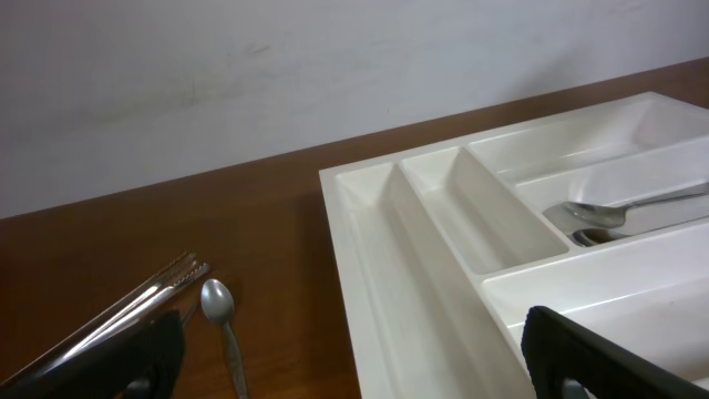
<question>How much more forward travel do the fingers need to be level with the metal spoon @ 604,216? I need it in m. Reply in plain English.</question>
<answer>Along the tool axis, the metal spoon @ 604,216 sits beyond the tool tip by 0.23 m.</answer>
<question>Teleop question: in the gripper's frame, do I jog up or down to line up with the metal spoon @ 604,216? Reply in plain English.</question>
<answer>For pointing at the metal spoon @ 604,216, the required vertical shift in the gripper's frame is down.</answer>
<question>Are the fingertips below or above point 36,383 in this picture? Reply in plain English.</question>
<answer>The fingertips appear above point 36,383 in the picture.</answer>
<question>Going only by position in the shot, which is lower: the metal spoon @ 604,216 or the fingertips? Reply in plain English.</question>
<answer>The fingertips are lower in the shot.</answer>
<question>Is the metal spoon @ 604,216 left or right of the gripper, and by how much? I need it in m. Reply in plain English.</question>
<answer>The horizontal offset in the image from the tool tip to the metal spoon @ 604,216 is 0.24 m right.</answer>
